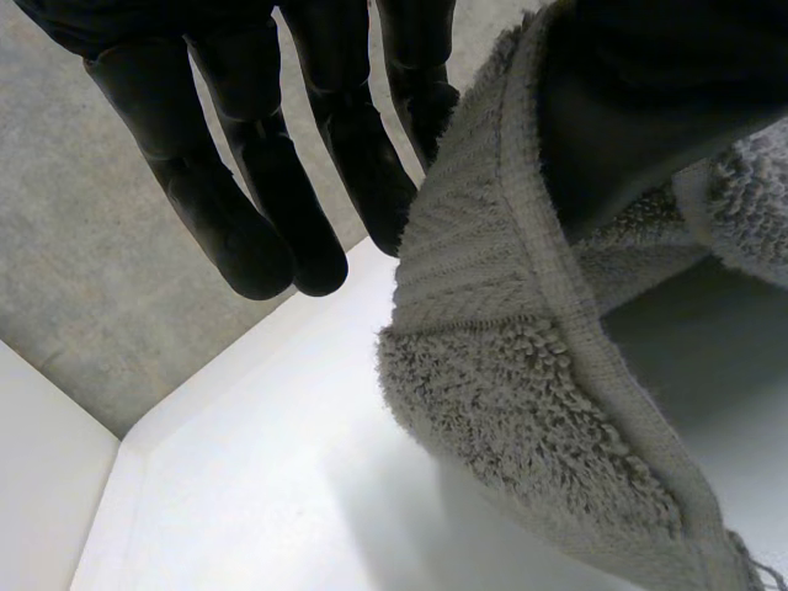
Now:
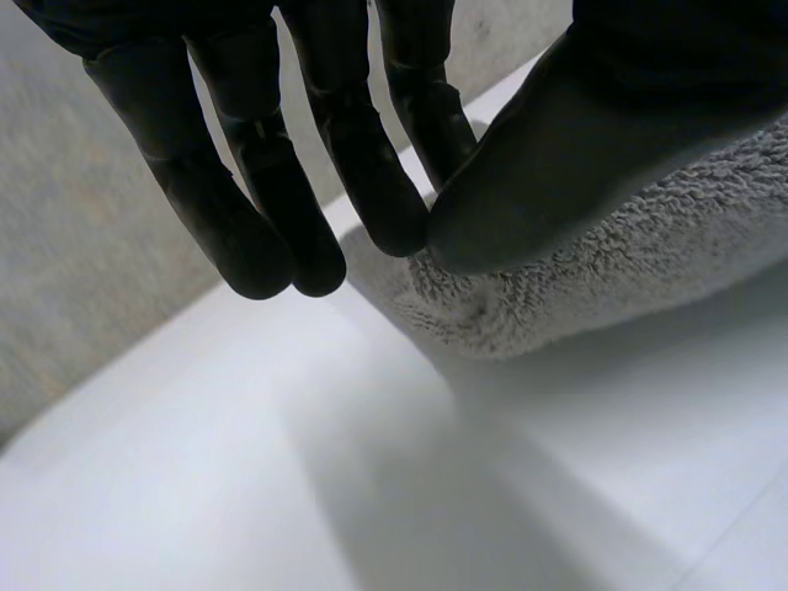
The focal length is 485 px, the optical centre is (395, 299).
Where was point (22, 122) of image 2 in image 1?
[145, 177]
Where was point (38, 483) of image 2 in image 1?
[159, 447]
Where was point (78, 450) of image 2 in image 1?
[187, 422]
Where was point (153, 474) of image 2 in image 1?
[250, 423]
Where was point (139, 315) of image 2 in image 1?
[226, 326]
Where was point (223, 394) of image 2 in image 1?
[299, 367]
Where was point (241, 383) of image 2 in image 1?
[313, 358]
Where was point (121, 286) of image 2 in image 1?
[212, 302]
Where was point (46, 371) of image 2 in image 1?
[155, 372]
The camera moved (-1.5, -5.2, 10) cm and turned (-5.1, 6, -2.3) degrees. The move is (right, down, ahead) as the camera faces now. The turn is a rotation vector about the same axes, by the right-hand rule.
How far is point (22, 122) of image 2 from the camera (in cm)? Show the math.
In image 1: (145, 177)
Lens distortion: small
Corrected for the turn = (145, 177) rotated by (5.1, -6, 2.3) degrees = (75, 108)
Parallax in x = 75 - 22 = 53 px
Pixels from centre = 75 - 395 = -320 px
Depth = (focal length * move right - pixels from centre * move ahead) / parallax = (485 * (-1.5) - (-320) * 10) / 53 = (-727.5 - (-3200)) / 53 = 2472.5 / 53 = 46.7 cm
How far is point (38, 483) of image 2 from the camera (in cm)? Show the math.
In image 1: (159, 447)
Lens distortion: small
Corrected for the turn = (159, 447) rotated by (5.1, -6, 2.3) degrees = (94, 397)
Parallax in y = 397 - 483 = -86 px
Pixels from centre = 397 - 299 = 98 px
Depth = (focal length * move down - pixels from centre * move ahead) / parallax = (485 * (-5.2) - 98 * 10) / (-86) = (-2522 - 980) / (-86) = -3502 / (-86) = 40.7 cm
